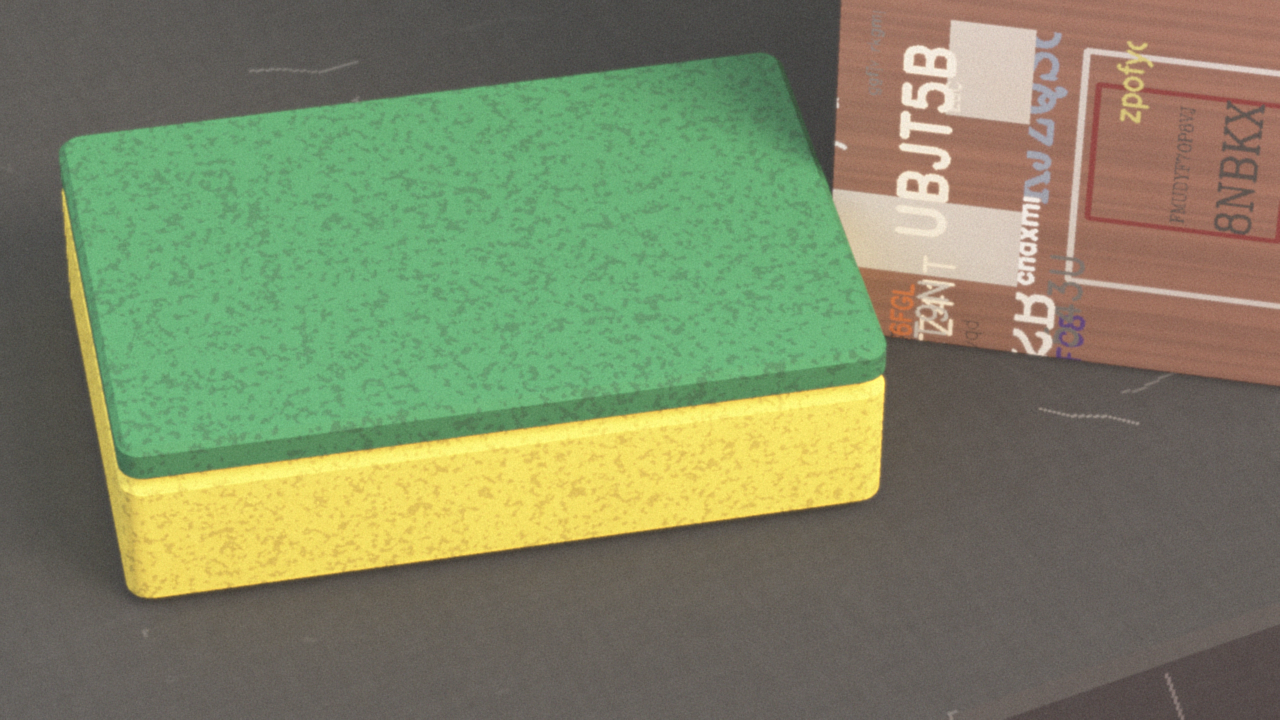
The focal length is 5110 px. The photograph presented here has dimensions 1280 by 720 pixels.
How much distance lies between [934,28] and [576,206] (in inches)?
2.22

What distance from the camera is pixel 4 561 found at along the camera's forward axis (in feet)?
2.290

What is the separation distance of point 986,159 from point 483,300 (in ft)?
0.241

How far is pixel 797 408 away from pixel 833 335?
0.011 meters

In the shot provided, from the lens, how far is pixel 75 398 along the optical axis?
2.372 ft

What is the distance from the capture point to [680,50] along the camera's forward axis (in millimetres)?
784

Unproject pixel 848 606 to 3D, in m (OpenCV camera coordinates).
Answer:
(0.028, 0.033, 0.693)

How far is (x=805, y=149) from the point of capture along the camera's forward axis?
0.721 meters

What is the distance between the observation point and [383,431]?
679mm

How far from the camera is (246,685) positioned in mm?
680

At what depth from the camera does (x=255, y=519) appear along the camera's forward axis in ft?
2.245

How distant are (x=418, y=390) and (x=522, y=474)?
0.019 meters

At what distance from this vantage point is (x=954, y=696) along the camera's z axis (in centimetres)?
68.0

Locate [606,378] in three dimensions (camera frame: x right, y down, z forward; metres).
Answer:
(-0.004, 0.002, 0.684)

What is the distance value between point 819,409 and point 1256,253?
0.222 ft

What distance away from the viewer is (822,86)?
30.62 inches

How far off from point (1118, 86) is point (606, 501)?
0.090 metres

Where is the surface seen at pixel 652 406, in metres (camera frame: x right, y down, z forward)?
(0.002, 0.006, 0.686)
